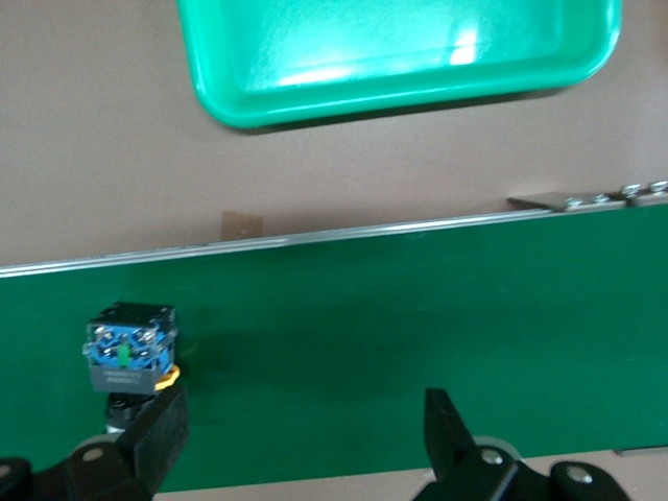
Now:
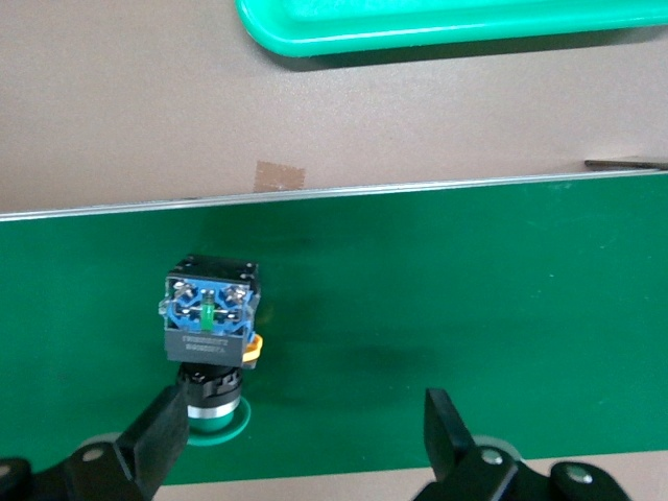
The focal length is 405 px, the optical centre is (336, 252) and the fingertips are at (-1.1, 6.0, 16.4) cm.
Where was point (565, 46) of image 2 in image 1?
[479, 104]
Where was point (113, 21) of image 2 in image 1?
[97, 102]
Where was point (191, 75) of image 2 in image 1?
[163, 142]
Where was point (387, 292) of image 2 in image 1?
[322, 323]
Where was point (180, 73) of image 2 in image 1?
[154, 141]
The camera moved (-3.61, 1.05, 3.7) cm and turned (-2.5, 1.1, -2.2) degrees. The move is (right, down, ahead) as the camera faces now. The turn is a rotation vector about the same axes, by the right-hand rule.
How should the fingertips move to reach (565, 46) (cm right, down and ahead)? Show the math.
In image 1: (479, 104)
Lens distortion: small
Corrected for the turn = (479, 104) rotated by (2.5, -1.1, 2.2) degrees = (479, 90)
Shift in x = 479 - 565 = -86 px
Pixels from centre = 479 - 336 = 143 px
Depth = (focal length · move right - pixels from centre · move ahead) / shift = (405 · (-3.61) - 143 · 3.7) / (-86) = (-1462.05 - 529.1) / (-86) = -1991.15 / (-86) = 23.2 cm
Right of the camera ≈ 13.3 cm
Down from the camera ≈ -12.0 cm
Offset = (right, down, depth) - fingertips = (13.3, -12.0, 23.2) - (-1.1, 6.0, 16.4) = (14.4, -18.0, 6.8) cm
Between the fingers? no
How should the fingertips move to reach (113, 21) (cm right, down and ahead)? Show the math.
In image 1: (97, 102)
Lens distortion: small
Corrected for the turn = (97, 102) rotated by (2.5, -1.1, 2.2) degrees = (88, 70)
Shift in y = 70 - 21 = 49 px
Pixels from centre = 70 - 252 = -182 px
Depth = (focal length · move down - pixels from centre · move ahead) / shift = (405 · 1.05 - (-182) · 3.7) / 49 = (425.25 - (-673.4)) / 49 = 1098.65 / 49 = 22.4 cm
Right of the camera ≈ -12.5 cm
Down from the camera ≈ -12.9 cm
Offset = (right, down, depth) - fingertips = (-12.5, -12.9, 22.4) - (-1.1, 6.0, 16.4) = (-11.4, -18.9, 6.0) cm
Between the fingers? no
